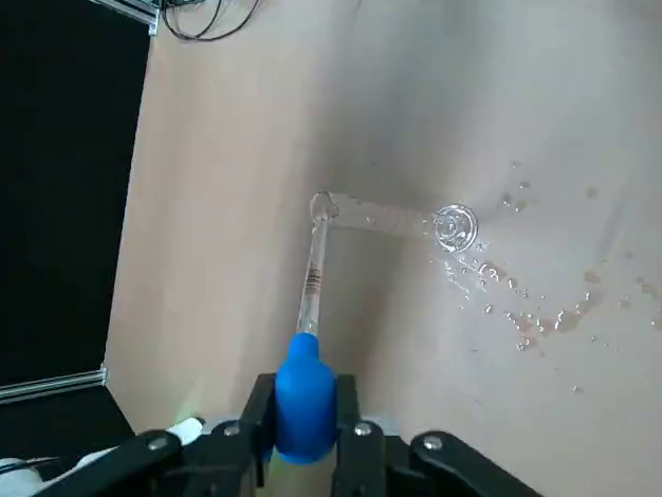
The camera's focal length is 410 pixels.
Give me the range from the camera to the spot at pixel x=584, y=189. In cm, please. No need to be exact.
Estimated at 42 cm.
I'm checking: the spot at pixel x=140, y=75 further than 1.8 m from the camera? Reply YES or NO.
NO
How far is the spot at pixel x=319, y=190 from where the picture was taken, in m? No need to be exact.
0.69 m.
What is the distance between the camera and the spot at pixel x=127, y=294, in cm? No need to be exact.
I'd estimate 127 cm.
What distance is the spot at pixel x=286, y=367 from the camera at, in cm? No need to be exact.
Roughly 14 cm from the viewpoint.
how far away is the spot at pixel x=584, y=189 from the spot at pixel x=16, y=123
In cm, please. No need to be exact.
Around 130 cm.
